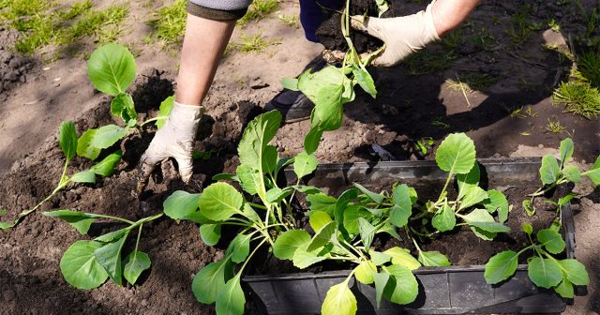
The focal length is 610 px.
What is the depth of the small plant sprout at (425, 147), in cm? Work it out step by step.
Endpoints: (414, 144), (434, 144)
Actual span ≈ 8.7 cm
Span in pixels = 434 − 414 = 20 px
Distance = focal length × actual span ÷ span in pixels = 610 × 8.7 ÷ 20 = 265.4 cm
